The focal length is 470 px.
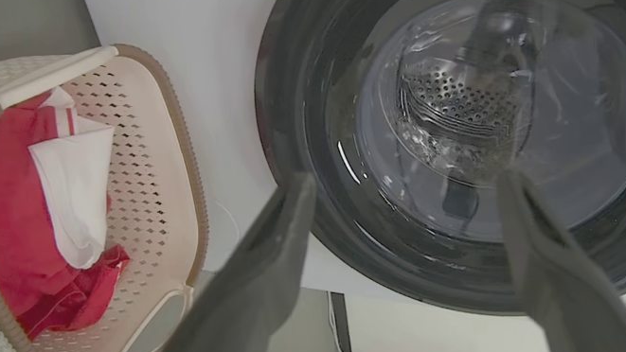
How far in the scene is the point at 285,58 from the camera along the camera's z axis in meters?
0.46

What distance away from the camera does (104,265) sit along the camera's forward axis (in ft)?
1.81

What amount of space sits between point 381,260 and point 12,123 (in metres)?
0.39

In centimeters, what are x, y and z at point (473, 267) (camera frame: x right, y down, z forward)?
(18.7, 10.9, 53.6)

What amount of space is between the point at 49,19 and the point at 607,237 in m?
0.64

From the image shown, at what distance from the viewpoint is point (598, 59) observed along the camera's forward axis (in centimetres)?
38.1

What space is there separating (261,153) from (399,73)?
0.656ft

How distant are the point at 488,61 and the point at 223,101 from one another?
300 mm

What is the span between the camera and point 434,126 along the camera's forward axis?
1.666 feet

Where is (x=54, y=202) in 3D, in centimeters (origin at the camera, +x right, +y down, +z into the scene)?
(-21.9, 2.1, 45.1)

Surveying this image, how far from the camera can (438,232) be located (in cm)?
54.2

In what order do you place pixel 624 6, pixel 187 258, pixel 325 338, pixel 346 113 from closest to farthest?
1. pixel 624 6
2. pixel 346 113
3. pixel 187 258
4. pixel 325 338

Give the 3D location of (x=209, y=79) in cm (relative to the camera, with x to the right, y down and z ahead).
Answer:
(-11.3, -10.8, 53.7)

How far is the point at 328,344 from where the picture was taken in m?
1.58

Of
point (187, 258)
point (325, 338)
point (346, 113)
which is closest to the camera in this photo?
point (346, 113)

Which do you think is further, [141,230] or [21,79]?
[141,230]

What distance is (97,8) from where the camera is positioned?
53.4 centimetres

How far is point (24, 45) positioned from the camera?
1.655 feet

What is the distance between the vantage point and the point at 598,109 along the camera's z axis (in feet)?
1.36

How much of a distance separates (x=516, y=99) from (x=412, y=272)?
24.5cm

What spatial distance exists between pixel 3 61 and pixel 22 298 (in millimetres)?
209

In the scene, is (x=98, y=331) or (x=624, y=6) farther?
(x=98, y=331)

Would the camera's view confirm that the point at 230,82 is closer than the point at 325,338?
Yes
